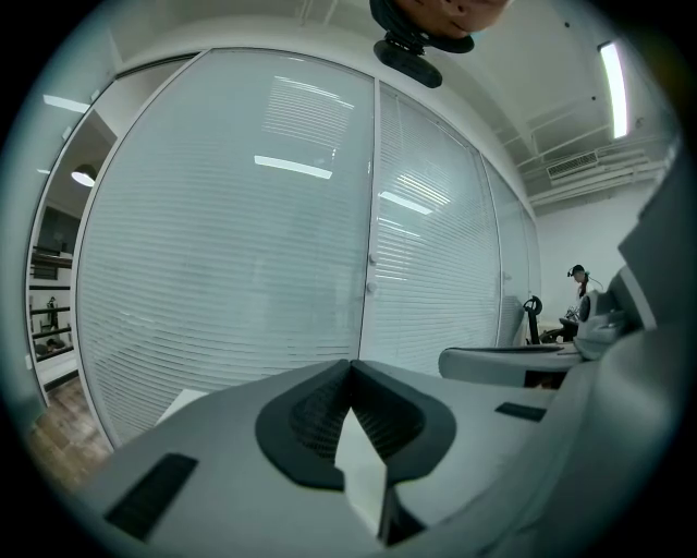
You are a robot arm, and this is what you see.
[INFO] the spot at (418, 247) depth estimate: 604 millimeters
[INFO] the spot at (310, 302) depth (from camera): 457 millimeters
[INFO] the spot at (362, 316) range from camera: 495 millimeters
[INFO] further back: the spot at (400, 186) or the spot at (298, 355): the spot at (400, 186)
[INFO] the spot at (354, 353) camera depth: 491 millimeters
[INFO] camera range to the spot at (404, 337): 559 millimeters
